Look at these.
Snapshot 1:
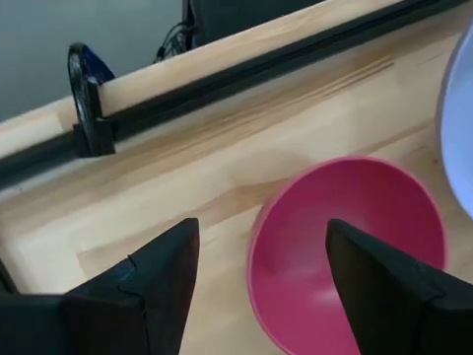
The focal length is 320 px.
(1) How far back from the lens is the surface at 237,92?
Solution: 0.26 m
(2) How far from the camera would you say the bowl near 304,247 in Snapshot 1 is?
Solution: 0.28 m
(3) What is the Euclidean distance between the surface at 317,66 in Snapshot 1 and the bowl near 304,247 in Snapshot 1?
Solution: 0.16 m
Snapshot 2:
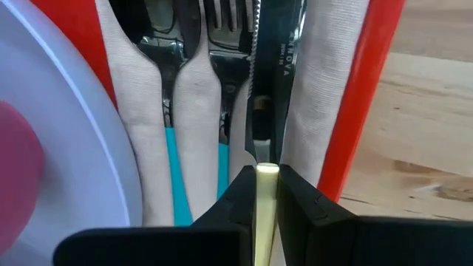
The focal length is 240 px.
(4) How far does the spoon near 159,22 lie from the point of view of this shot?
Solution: 0.11 m
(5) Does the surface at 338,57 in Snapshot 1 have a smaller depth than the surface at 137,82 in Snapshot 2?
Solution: nope
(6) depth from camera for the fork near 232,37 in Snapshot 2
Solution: 0.10 m
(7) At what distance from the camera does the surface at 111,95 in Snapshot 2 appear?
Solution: 0.14 m
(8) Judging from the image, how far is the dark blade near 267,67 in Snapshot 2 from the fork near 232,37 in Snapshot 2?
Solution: 0.02 m
